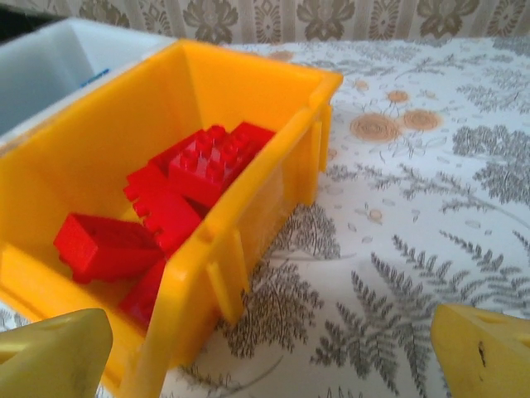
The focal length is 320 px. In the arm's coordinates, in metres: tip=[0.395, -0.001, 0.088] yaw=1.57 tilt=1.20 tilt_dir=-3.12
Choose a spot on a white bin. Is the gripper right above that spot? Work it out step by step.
White bin: at (50, 66)
Where the gripper would land: (281, 388)
Error right in the picture ~ -0.172 m
Error up in the picture ~ 0.218 m
Picture right, in the arm's axes = (cos(yaw), sin(yaw)) = (cos(1.57), sin(1.57)) = (0.001, 1.000)
Picture up, in the arm's axes = (-sin(yaw), cos(yaw)) = (-1.000, 0.001)
Move = error right * picture right + error up * picture up = -0.172 * (0.001, 1.000) + 0.218 * (-1.000, 0.001) = (-0.218, -0.172) m
New position = tip + move = (0.395, -0.001) + (-0.218, -0.172) = (0.177, -0.173) m
Distance to move = sqrt((-0.218)**2 + (-0.172)**2) = 0.278 m
Lined up (within 0.02 m)? 0.278 >= 0.02, so no
